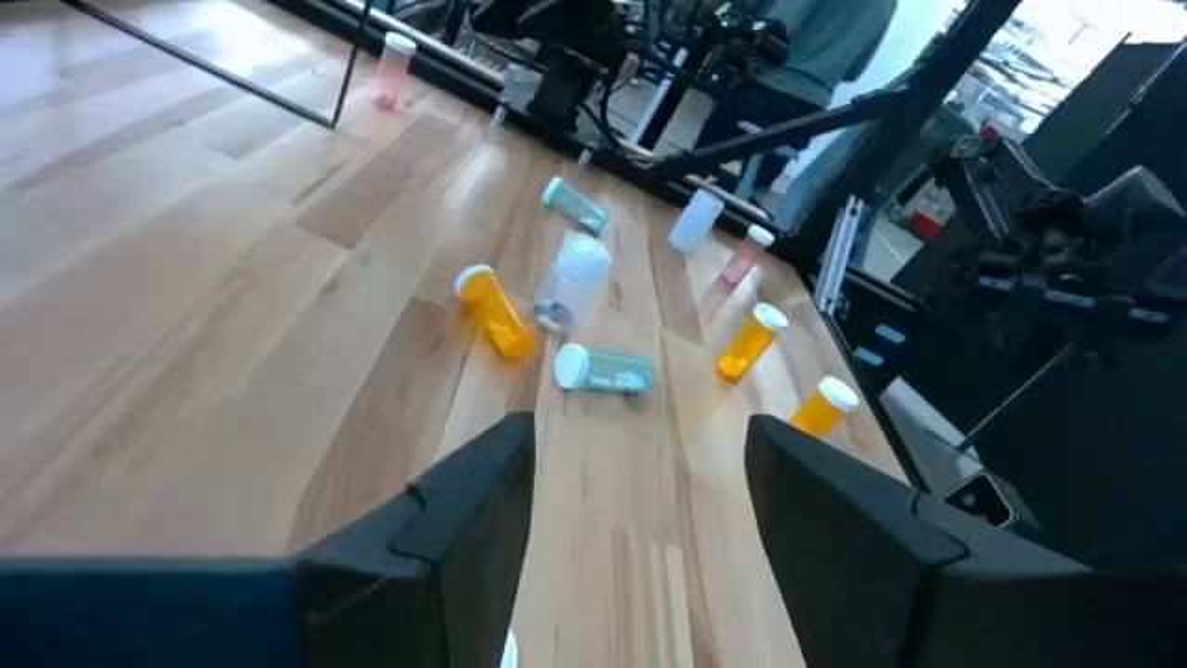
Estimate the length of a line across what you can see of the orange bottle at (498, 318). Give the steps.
Actual span ≈ 6.6 cm
Edges: (467, 270), (523, 357)
Apparent span = √((523 − 467)² + (357 − 270)²) = 103 px
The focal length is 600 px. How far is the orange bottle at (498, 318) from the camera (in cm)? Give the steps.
Depth = focal length × actual span ÷ apparent span = 600 × 6.6 ÷ 103 = 38.4 cm
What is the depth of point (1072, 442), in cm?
252.8
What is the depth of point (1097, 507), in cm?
229.1
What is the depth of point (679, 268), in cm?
60.0
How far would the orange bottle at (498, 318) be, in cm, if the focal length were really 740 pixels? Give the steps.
Depth = focal length × actual span ÷ apparent span = 740 × 6.6 ÷ 103 = 47.4 cm
